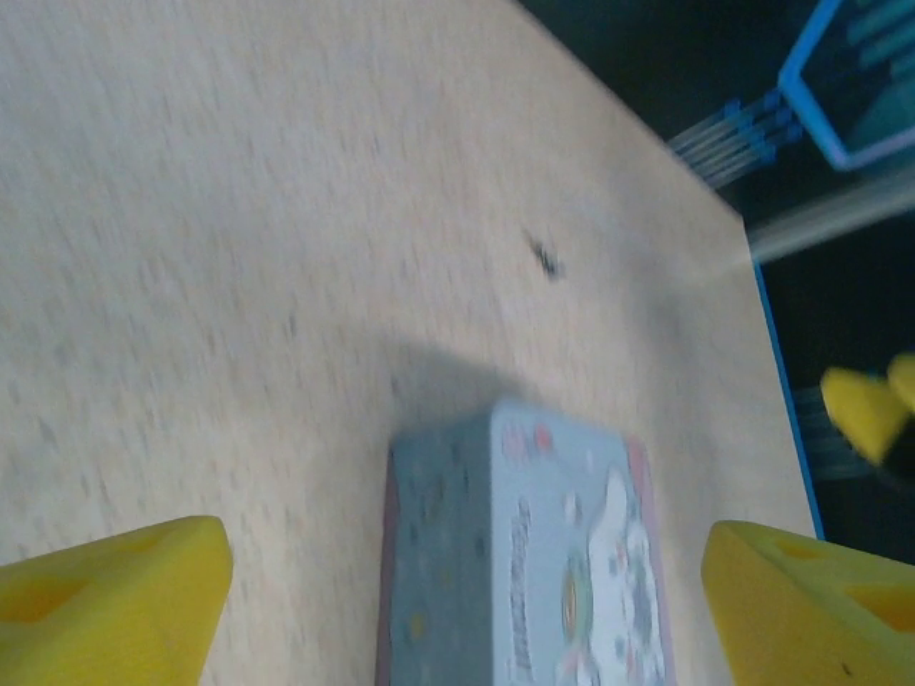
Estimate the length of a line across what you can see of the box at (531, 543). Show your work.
Actual size ≈ 14.1 cm
Edges: (385, 543), (655, 543)
Size in the image = 655 − 385 = 270 px
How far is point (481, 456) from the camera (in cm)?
23.3
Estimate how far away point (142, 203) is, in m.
0.237
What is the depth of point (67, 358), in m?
0.202
